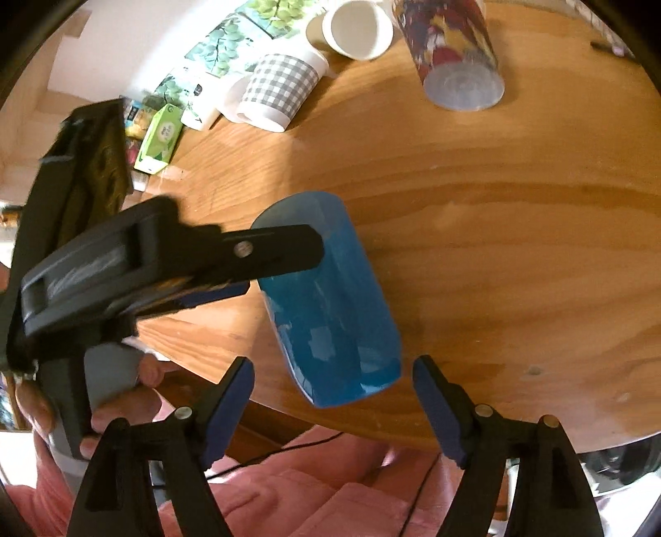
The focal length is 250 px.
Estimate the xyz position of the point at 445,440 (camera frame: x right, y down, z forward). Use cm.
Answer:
(3.8, 5.1, 7.1)

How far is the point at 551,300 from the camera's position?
104mm

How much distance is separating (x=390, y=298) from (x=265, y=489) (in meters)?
0.26

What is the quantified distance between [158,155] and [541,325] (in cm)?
57.3

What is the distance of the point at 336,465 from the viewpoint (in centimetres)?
31.4

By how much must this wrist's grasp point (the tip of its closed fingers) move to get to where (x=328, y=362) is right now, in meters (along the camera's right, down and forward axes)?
(-0.004, -0.008, -0.030)

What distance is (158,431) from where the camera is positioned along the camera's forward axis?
6.0 centimetres

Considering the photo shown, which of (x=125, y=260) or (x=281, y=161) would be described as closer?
(x=125, y=260)

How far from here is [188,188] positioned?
0.30m

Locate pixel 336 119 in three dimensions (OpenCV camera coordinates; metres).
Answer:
(0.002, -0.148, 0.183)

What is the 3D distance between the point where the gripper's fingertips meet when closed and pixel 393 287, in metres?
0.06

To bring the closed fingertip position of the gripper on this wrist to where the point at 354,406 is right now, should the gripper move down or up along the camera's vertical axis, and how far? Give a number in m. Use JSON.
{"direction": "down", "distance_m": 0.040}

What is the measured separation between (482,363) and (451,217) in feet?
0.28

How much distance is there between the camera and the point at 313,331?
4.03 inches

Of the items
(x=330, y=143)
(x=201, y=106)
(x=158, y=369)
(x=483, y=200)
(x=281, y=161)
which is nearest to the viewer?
(x=158, y=369)

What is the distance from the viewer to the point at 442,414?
3.06 inches

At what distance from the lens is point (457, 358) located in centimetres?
12.9

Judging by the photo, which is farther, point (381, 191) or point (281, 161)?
point (281, 161)

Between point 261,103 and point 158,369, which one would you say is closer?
point 158,369

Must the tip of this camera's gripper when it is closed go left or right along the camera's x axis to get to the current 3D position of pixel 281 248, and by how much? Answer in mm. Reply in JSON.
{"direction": "left", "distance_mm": 19}

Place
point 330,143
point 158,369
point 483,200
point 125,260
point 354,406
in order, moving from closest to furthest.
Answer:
1. point 125,260
2. point 158,369
3. point 483,200
4. point 354,406
5. point 330,143

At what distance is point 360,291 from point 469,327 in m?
0.07

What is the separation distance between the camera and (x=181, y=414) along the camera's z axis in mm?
69

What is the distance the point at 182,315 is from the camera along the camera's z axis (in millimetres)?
275

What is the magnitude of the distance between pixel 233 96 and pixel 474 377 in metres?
0.33

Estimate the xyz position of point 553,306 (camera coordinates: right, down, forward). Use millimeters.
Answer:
(121, 8, 103)

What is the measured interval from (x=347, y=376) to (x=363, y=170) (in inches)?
5.51
